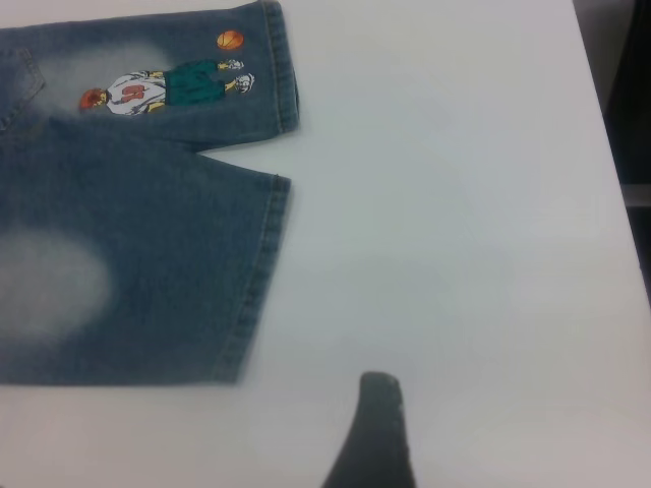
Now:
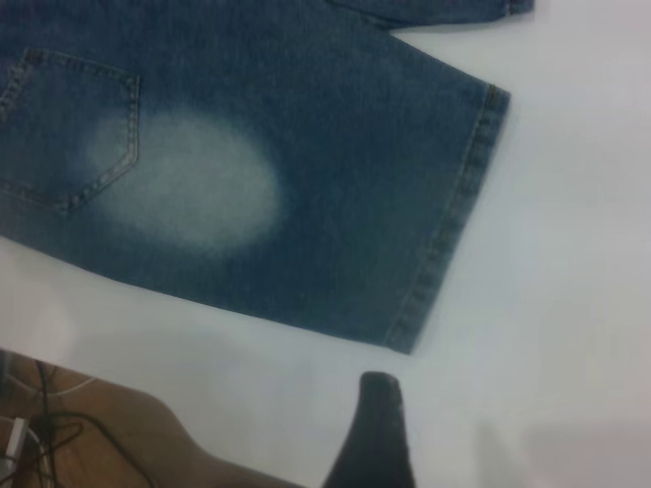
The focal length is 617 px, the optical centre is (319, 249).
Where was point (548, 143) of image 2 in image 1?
[323, 208]
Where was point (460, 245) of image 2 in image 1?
[268, 289]
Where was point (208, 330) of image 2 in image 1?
[45, 408]
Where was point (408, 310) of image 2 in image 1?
[231, 348]
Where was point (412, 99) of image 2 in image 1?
[217, 193]
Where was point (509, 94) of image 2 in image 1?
[289, 179]
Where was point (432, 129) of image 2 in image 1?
[235, 211]
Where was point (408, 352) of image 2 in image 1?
[234, 380]
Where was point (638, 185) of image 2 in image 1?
[391, 224]
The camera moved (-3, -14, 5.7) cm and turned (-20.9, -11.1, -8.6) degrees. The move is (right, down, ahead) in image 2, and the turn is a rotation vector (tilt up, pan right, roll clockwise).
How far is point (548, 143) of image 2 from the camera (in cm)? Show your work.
Match in image 1: (323, 208)
Lens distortion: small
With the camera's turn undone = (323, 208) rotated by (20.9, 11.1, 8.6) degrees = (477, -27)
Shift in y = -27 - 143 = -170 px
Pixels from centre = -27 - 249 = -276 px
Depth = (focal length × move down - pixels from centre × move ahead) / shift = (617 × (-14) - (-276) × 5.7) / (-170) = (-8638 - (-1573.2)) / (-170) = -7064.8 / (-170) = 41.6 cm
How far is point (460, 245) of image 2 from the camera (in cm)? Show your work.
Match in image 1: (268, 289)
Lens distortion: small
With the camera's turn undone = (268, 289) rotated by (20.9, 11.1, 8.6) degrees = (401, 59)
Shift in y = 59 - 245 = -186 px
Pixels from centre = 59 - 249 = -190 px
Depth = (focal length × move down - pixels from centre × move ahead) / shift = (617 × (-14) - (-190) × 5.7) / (-186) = (-8638 - (-1083)) / (-186) = -7555 / (-186) = 40.6 cm
